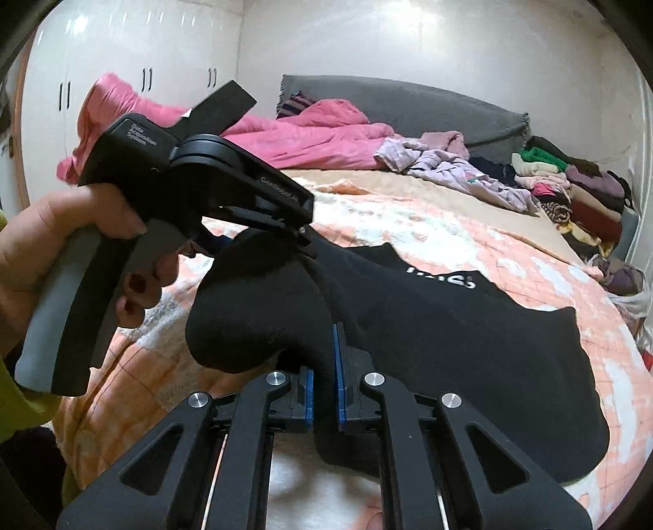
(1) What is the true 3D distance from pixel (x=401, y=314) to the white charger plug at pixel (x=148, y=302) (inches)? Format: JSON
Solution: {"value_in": null}
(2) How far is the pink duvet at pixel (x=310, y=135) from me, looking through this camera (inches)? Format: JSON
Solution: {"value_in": 34.4}
